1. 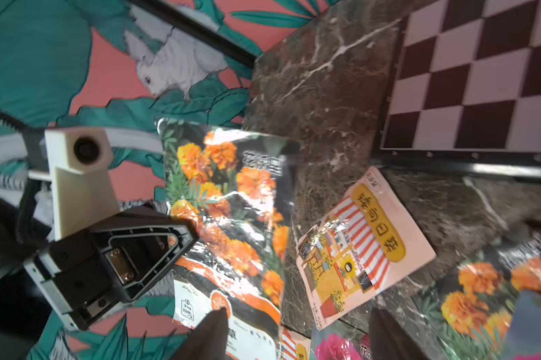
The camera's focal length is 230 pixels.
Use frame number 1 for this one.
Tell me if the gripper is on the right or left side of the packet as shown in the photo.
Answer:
left
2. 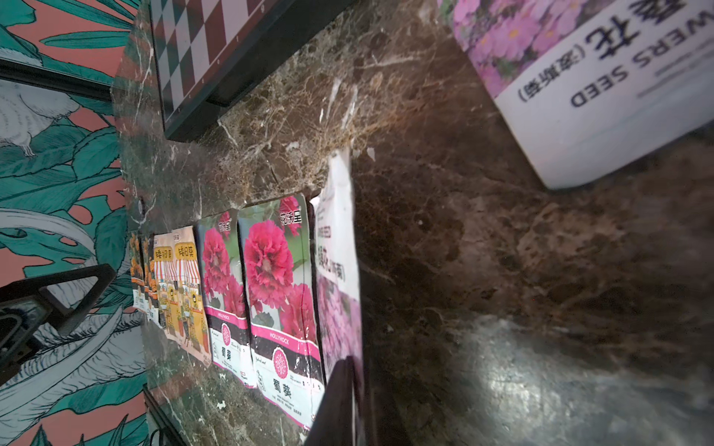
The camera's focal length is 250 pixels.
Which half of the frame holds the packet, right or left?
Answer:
left
